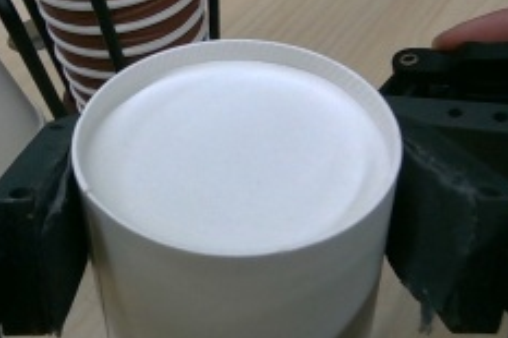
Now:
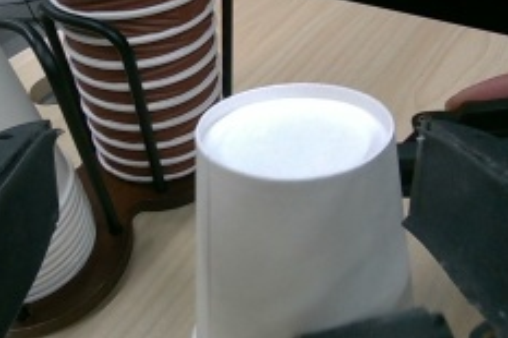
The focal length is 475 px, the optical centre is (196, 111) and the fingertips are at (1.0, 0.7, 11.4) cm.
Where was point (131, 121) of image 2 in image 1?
[107, 68]
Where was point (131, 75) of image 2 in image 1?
[102, 16]
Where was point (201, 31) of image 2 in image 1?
out of view
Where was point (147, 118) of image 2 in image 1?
[123, 65]
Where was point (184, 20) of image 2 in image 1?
out of view
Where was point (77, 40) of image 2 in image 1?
out of view
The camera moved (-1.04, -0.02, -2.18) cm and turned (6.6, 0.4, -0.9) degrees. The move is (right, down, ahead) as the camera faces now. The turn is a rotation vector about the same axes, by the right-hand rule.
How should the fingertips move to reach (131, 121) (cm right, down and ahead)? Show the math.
Match in image 1: (107, 68)
Lens distortion: small
With the camera's turn undone = (107, 68) rotated by (-6.6, -0.4, 0.9) degrees = (104, 121)
Shift in x = 104 - 131 = -27 px
Pixels from centre = 104 - 196 = -92 px
Depth = (focal length · move right - pixels from centre · move ahead) / shift = (475 · (-1.04) - (-92) · (-2.18)) / (-27) = (-494 - 200.56) / (-27) = -694.56 / (-27) = 25.7 cm
Right of the camera = (x - centre x) · depth / focal length = (131 - 196) · 25.7 / 475 = -3.5 cm
Down from the camera = (y - centre y) · depth / focal length = (121 - 111) · 25.7 / 475 = 0.5 cm
Offset = (right, down, depth) - fingertips = (-3.5, 0.5, 25.7) - (1.0, 0.7, 11.4) = (-4.5, -0.2, 14.3) cm
Is that point where the fingertips would close? no
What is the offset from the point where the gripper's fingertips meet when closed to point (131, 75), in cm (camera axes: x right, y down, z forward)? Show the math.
Match in image 1: (102, 16)
Lens distortion: small
With the camera's turn undone = (102, 16) rotated by (-6.6, -0.4, 0.9) degrees = (101, 70)
Shift in x = 101 - 131 = -30 px
Pixels from centre = 101 - 196 = -95 px
Depth = (focal length · move right - pixels from centre · move ahead) / shift = (475 · (-1.04) - (-95) · (-2.18)) / (-30) = (-494 - 207.1) / (-30) = -701.1 / (-30) = 23.4 cm
Right of the camera = (x - centre x) · depth / focal length = (131 - 196) · 23.4 / 475 = -3.2 cm
Down from the camera = (y - centre y) · depth / focal length = (75 - 111) · 23.4 / 475 = -1.8 cm
Offset = (right, down, depth) - fingertips = (-3.2, -1.8, 23.4) - (1.0, 0.7, 11.4) = (-4.2, -2.5, 12.0) cm
Is that point where the fingertips would close? no
